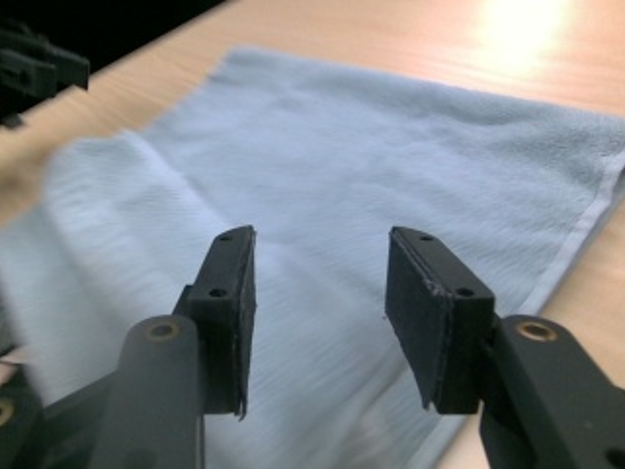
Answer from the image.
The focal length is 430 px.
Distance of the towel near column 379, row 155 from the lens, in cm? 29.3 cm.
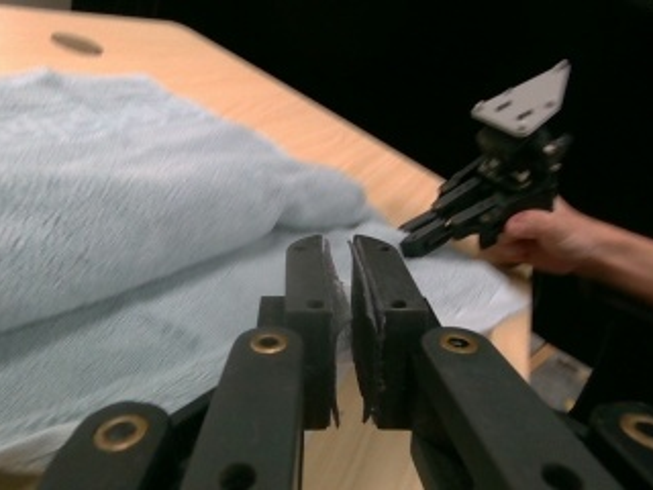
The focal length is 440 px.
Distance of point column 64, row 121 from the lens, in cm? 32.5 cm.
